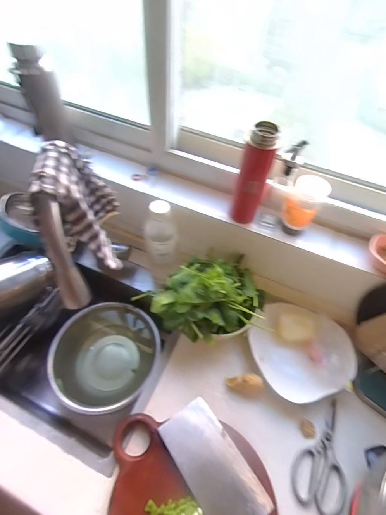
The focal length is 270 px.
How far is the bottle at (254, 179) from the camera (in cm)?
55.1
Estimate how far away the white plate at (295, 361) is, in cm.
64.8
